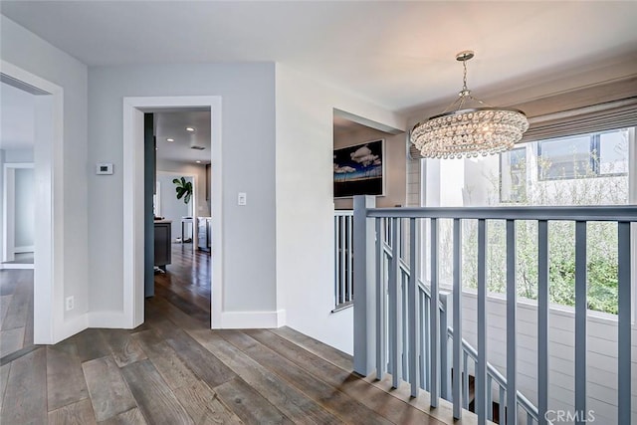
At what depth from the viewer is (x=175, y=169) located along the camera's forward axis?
25.4 ft

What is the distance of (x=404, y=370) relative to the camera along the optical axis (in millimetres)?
2490

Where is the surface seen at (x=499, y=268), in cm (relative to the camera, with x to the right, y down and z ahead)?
(210, 65, 340)

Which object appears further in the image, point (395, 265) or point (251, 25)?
point (251, 25)

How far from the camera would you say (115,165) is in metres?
2.54

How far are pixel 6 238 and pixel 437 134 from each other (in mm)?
7990

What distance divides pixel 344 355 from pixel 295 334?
513 millimetres

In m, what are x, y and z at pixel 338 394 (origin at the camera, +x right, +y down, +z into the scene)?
(0.11, 0.97, 1.56)

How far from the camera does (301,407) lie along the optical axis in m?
1.46

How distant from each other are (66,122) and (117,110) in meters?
0.38

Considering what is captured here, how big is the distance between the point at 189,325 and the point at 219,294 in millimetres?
420

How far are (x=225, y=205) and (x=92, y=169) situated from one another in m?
1.20

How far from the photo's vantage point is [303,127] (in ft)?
9.22

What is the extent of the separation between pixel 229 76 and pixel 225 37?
16.9 inches

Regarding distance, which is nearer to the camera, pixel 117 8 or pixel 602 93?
pixel 117 8

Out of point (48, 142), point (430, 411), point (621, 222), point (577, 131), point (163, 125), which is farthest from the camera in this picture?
point (163, 125)

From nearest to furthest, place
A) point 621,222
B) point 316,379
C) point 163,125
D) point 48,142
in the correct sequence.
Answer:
point 621,222 < point 316,379 < point 48,142 < point 163,125

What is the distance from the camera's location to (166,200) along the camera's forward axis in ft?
33.5

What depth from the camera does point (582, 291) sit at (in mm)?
993

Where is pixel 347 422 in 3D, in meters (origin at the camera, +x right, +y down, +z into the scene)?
(0.14, 0.98, 1.36)

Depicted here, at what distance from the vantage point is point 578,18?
6.44 ft

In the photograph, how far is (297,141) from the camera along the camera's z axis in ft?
9.05

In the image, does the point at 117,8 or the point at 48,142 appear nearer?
the point at 117,8
